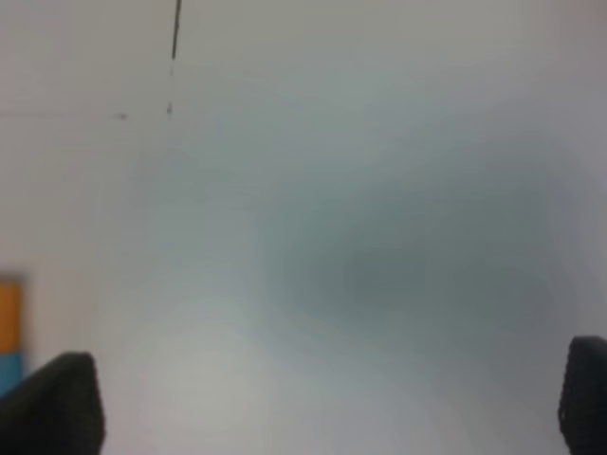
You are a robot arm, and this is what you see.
does the camera sit more than 20 cm from the surface at (270, 373)
yes
Depth of the surface at (582, 118) from the viewer? Use centimetres. A rough figure will do. Digits only.
35
Estimate the distance from the camera to the surface at (585, 205). Use centimetres. A rough figure will do. Digits only.
34
Please report the distance between the lens and the surface at (355, 144). Use centimetres. A rough figure will do. Digits only.
35
